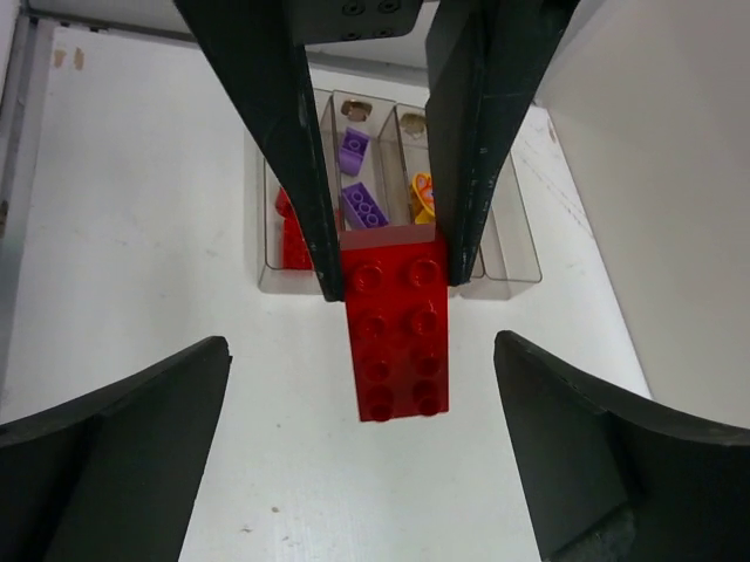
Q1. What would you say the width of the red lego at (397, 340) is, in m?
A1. 0.031 meters

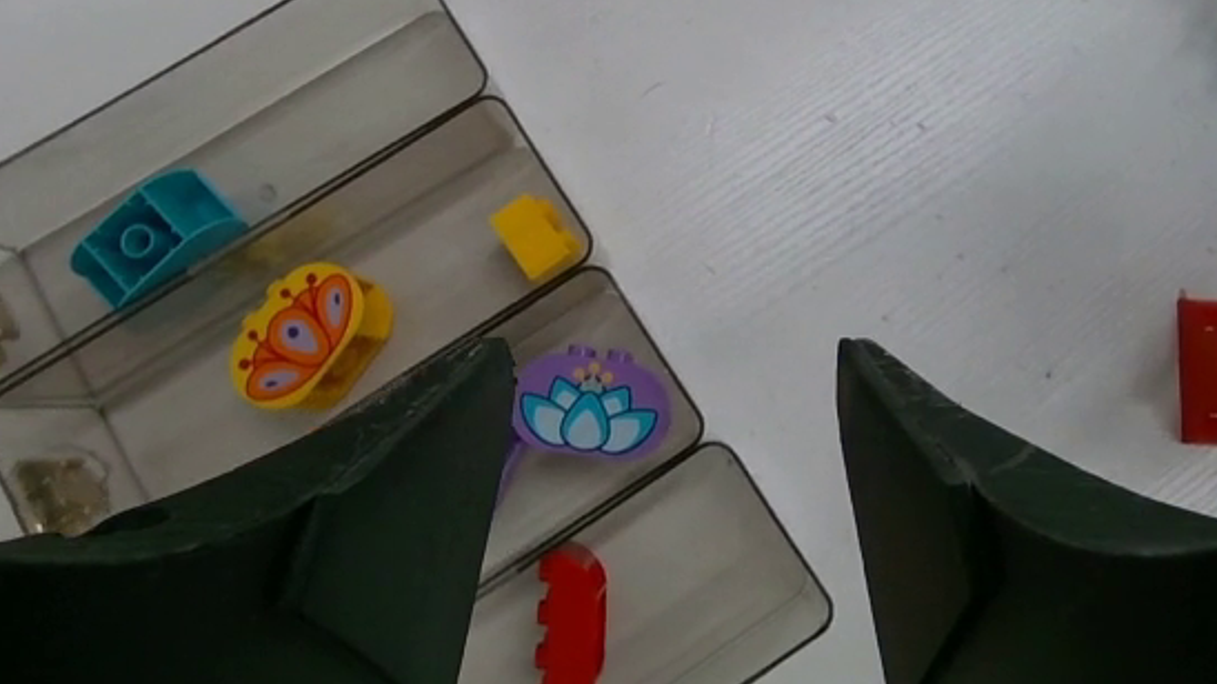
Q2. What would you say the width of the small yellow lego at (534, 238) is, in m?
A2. 0.027 meters

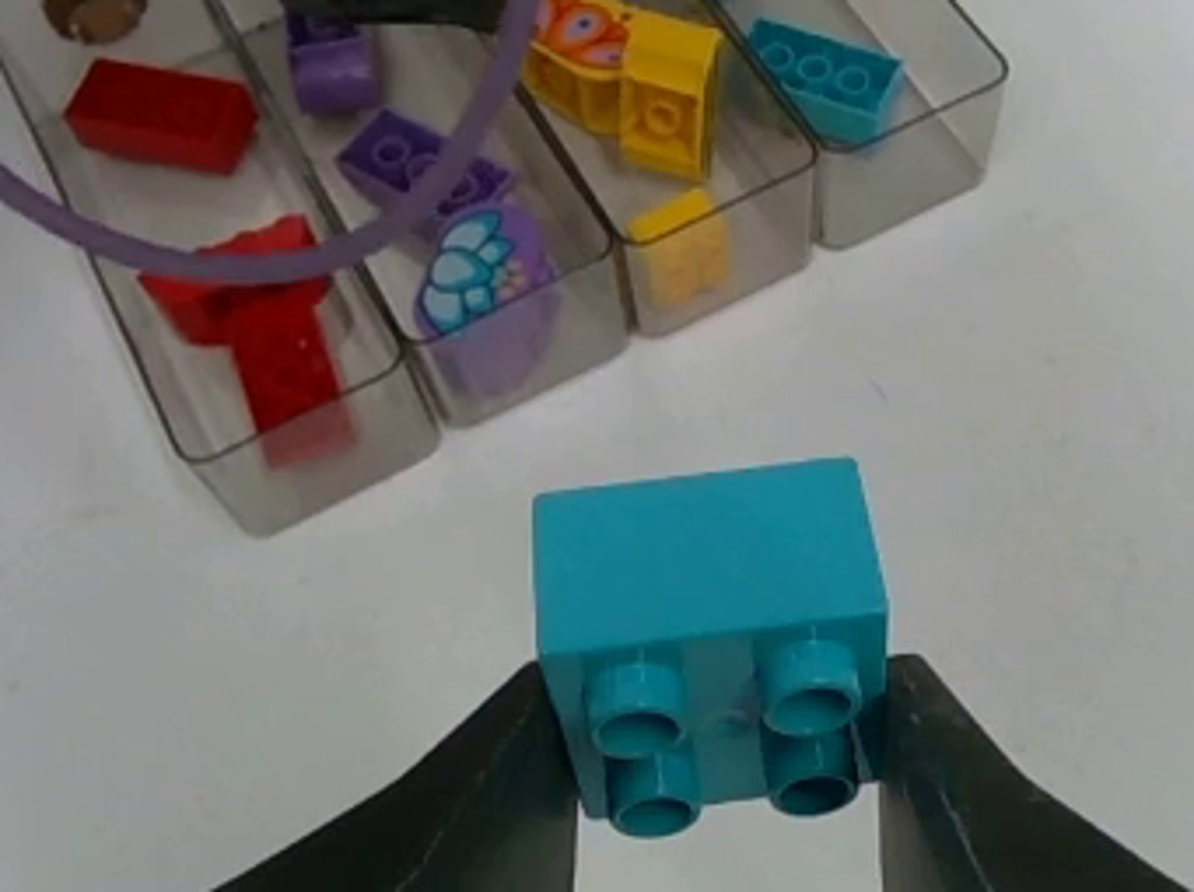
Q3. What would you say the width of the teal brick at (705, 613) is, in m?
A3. 0.032 meters

